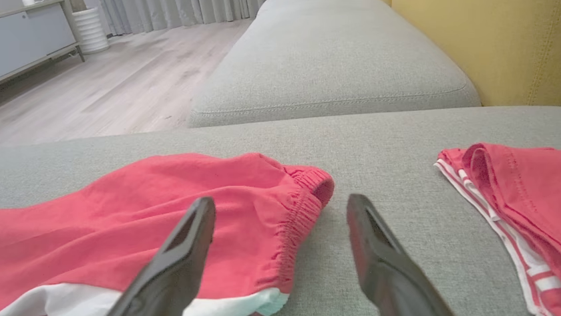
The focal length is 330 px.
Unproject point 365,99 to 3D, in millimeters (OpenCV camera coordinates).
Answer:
(148, -101, 581)

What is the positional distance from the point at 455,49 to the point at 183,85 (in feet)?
4.950

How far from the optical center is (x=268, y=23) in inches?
44.02

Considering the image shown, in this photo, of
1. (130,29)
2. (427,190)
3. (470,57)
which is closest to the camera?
(427,190)

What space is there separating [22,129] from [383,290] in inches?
82.85

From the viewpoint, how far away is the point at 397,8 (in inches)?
52.57

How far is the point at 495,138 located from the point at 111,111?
175.7 centimetres

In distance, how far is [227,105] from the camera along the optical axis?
62.3 cm

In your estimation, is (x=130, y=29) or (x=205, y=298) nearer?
(x=205, y=298)

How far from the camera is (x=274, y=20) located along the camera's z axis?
1.132 m

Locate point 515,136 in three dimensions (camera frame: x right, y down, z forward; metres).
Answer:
(0.249, -0.023, 0.347)

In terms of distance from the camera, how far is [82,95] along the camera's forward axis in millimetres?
2016

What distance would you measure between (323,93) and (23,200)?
1.530 feet

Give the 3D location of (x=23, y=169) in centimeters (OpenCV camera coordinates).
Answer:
(-33.6, 1.5, 41.7)

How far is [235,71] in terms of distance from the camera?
0.727 m

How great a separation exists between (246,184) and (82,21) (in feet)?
11.341

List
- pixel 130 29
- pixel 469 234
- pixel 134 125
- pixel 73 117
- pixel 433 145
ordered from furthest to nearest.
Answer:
pixel 130 29
pixel 73 117
pixel 134 125
pixel 433 145
pixel 469 234

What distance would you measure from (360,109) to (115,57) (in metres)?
2.876

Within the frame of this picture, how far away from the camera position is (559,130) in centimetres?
35.4

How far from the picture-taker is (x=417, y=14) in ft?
3.446

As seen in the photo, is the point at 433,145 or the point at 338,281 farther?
the point at 433,145

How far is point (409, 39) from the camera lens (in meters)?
0.762
